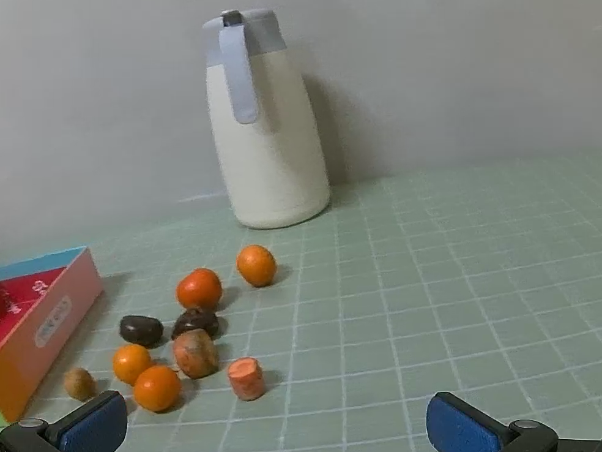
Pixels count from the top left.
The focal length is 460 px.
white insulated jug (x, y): (263,120)
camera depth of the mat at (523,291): 0.322 meters
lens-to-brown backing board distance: No brown backing board in this image
